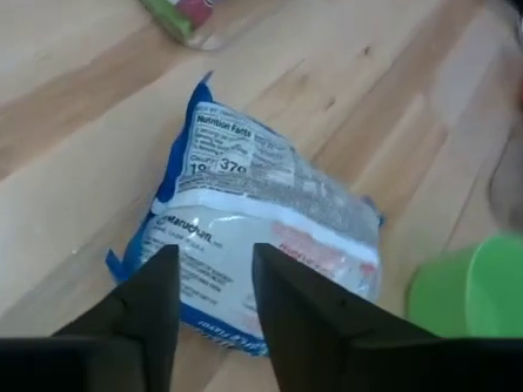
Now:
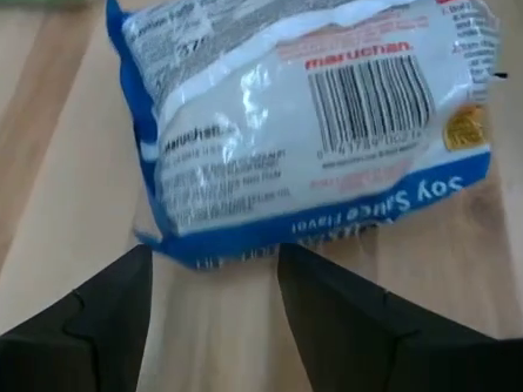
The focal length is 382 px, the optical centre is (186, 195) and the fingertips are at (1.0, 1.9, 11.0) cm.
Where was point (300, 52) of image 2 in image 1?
[284, 234]
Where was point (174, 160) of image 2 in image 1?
[170, 231]
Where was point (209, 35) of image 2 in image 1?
[246, 170]
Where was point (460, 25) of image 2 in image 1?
[361, 285]
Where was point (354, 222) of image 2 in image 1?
[232, 341]
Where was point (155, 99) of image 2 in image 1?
[184, 176]
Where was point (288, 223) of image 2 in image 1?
[200, 318]
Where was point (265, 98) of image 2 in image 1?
[245, 243]
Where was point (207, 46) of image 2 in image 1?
[241, 179]
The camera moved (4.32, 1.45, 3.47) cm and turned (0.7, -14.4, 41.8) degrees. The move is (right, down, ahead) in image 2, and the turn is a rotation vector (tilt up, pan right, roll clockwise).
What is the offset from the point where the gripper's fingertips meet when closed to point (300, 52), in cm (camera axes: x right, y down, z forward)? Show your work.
In image 1: (284, 234)
Lens distortion: small
Corrected for the turn = (284, 234) rotated by (-0.7, 14.4, -41.8) degrees = (390, 123)
Parallax in x = 390 - 300 = 90 px
Pixels from centre = 390 - 186 = 204 px
Depth = (focal length × move right - pixels from centre × move ahead) / parallax = (382 × 4.32 - 204 × 3.47) / 90 = (1650.24 - 707.88) / 90 = 942.36 / 90 = 10.5 cm
Right of the camera = (x - centre x) × depth / focal length = (300 - 186) × 10.5 / 382 = 3.1 cm
Down from the camera = (y - centre y) × depth / focal length = (52 - 195) × 10.5 / 382 = -3.9 cm
Offset = (right, down, depth) - fingertips = (3.1, -3.9, 10.5) - (1.0, 1.9, 11.0) = (2.1, -5.8, -0.5) cm
Is that point where the fingertips would close? no
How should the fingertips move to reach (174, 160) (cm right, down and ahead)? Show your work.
In image 1: (170, 231)
Lens distortion: small
Corrected for the turn = (170, 231) rotated by (-0.7, 14.4, -41.8) degrees = (290, 204)
Parallax in x = 290 - 174 = 116 px
Pixels from centre = 290 - 186 = 104 px
Depth = (focal length × move right - pixels from centre × move ahead) / parallax = (382 × 4.32 - 104 × 3.47) / 116 = (1650.24 - 360.88) / 116 = 1289.36 / 116 = 11.1 cm
Right of the camera = (x - centre x) × depth / focal length = (174 - 186) × 11.1 / 382 = -0.3 cm
Down from the camera = (y - centre y) × depth / focal length = (160 - 195) × 11.1 / 382 = -1.0 cm
Offset = (right, down, depth) - fingertips = (-0.3, -1.0, 11.1) - (1.0, 1.9, 11.0) = (-1.3, -2.9, 0.1) cm
Is that point where the fingertips would close? no
